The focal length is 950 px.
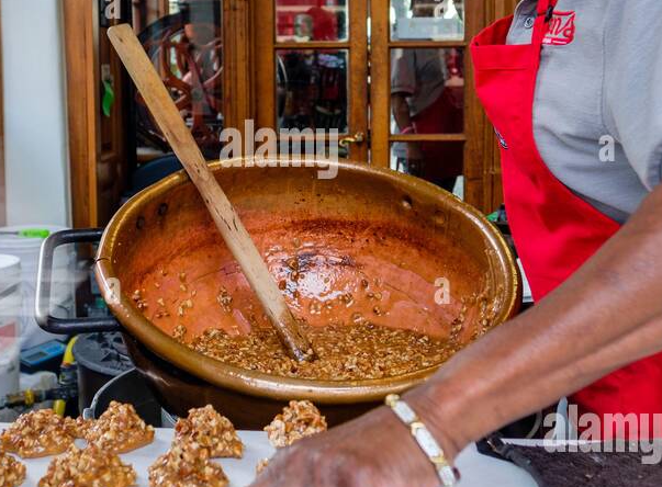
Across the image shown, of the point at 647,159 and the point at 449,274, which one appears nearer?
the point at 647,159

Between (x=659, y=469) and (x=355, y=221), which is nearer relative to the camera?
(x=659, y=469)

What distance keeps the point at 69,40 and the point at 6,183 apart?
0.69 metres

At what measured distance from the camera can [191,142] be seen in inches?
56.3

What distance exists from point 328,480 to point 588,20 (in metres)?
0.60

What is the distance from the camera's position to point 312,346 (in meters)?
1.40

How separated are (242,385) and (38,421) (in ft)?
0.84

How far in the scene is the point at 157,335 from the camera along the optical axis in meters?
1.09

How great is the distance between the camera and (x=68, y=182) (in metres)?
4.02

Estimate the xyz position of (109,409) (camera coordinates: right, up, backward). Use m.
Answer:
(-0.26, -0.20, -1.11)

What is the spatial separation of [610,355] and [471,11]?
3.50 meters

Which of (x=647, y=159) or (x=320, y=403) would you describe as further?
(x=320, y=403)

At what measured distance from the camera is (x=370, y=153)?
4.18 m

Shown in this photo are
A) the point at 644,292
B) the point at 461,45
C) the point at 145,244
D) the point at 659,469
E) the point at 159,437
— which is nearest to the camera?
the point at 644,292

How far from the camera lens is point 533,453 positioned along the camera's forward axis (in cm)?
100

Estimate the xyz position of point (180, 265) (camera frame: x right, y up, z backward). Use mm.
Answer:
(-236, -35, -1472)

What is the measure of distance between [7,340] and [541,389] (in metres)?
1.98

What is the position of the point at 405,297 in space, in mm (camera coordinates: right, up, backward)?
(119, -87, -1537)

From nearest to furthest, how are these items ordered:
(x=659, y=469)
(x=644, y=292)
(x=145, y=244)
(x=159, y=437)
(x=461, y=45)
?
(x=644, y=292) → (x=659, y=469) → (x=159, y=437) → (x=145, y=244) → (x=461, y=45)

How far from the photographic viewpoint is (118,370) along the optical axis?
1539 mm

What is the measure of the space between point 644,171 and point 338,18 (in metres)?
3.40

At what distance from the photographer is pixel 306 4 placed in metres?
4.13

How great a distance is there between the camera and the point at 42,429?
1.08 m
